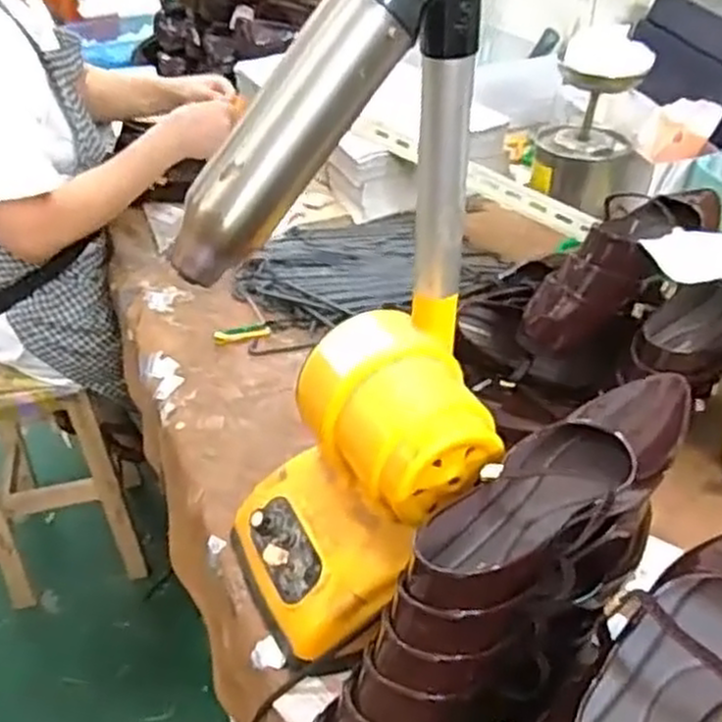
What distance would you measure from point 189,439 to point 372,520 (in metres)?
0.279

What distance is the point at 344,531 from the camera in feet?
2.008

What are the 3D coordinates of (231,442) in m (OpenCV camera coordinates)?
(-0.140, 0.089, 0.806)

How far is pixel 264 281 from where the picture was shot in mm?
1005

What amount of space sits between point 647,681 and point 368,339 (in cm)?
30.6

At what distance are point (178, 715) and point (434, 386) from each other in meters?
0.957

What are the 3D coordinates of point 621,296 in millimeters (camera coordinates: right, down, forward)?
(250, -59, 764)

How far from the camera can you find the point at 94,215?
3.334 feet

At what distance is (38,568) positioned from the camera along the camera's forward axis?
1.537m

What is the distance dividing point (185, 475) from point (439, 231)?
378 millimetres

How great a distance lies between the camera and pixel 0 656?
4.553 feet

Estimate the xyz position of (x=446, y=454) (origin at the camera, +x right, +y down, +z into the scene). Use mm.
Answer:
(59, 68, 545)

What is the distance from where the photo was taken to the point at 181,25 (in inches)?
64.29

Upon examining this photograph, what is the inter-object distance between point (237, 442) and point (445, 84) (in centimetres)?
43.8

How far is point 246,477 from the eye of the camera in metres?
0.759

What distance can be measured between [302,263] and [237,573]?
48.7 centimetres

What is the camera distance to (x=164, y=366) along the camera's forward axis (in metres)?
0.917

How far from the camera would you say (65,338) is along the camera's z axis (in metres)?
1.156
